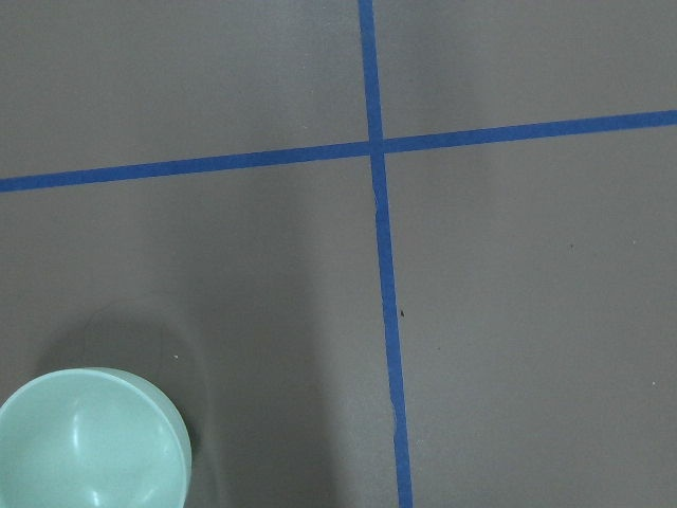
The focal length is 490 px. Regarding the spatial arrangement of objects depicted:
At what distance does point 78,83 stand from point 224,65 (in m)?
0.109

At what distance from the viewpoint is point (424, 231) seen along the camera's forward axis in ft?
1.138

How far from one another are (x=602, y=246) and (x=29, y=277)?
41.6 cm

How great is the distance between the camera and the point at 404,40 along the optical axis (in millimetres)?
343

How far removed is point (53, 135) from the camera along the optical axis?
0.359m

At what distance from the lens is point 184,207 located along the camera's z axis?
35.5 cm

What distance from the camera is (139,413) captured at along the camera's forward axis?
1.156ft

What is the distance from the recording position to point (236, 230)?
0.354 m

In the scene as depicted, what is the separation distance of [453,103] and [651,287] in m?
0.189

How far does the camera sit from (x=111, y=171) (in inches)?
14.03

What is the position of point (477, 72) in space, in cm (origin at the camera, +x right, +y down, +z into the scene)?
(9.7, -12.6, 34.1)

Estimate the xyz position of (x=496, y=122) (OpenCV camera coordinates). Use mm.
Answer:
(110, -91, 341)

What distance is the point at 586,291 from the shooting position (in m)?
0.342

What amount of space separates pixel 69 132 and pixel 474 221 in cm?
30.2

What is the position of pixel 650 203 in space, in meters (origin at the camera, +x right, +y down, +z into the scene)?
(0.216, -0.034, 0.338)

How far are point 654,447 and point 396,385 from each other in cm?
18.7

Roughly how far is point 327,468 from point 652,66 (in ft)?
1.194

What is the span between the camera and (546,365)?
345 millimetres
